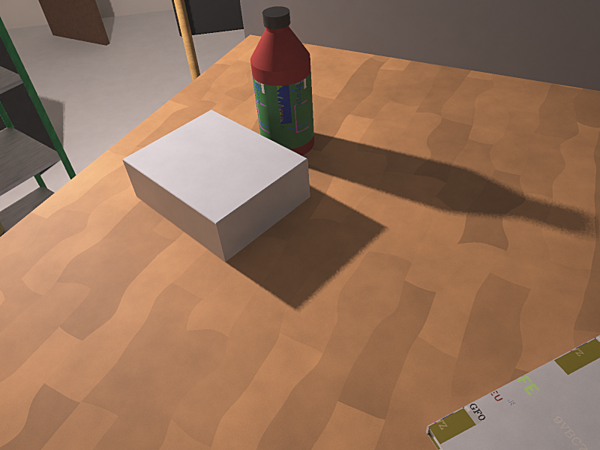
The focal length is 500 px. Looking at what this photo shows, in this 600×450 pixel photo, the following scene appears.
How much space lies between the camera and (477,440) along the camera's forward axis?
0.364m

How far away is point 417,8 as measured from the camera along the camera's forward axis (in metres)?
0.749

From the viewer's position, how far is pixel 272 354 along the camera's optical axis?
43.8 cm

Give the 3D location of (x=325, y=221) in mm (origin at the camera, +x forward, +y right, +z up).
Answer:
(553, 28, 4)

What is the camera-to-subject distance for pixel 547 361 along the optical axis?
417 mm

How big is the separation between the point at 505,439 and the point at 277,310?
215 millimetres

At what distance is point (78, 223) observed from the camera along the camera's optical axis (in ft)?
1.888

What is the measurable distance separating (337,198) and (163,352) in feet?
0.845

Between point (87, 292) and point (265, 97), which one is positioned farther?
point (265, 97)

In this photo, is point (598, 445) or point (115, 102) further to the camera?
point (115, 102)

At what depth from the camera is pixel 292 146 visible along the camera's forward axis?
2.058 feet

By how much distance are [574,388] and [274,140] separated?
0.412 metres

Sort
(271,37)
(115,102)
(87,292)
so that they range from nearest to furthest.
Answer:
(87,292)
(271,37)
(115,102)

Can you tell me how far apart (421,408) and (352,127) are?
39.9 cm

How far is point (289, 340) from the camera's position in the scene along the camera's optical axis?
1.469 feet

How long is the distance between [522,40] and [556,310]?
43.7 cm

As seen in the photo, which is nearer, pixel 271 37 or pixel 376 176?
pixel 271 37

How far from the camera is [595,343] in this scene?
1.357 ft

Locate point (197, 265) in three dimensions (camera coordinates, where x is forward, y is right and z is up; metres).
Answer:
(0.519, -0.106, -0.042)

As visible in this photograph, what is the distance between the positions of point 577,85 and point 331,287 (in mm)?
508

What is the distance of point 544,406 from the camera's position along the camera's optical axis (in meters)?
0.379

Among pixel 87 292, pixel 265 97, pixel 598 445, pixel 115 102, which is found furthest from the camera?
pixel 115 102

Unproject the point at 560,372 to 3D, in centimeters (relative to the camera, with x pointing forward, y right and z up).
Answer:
(39.8, 20.8, -11.8)
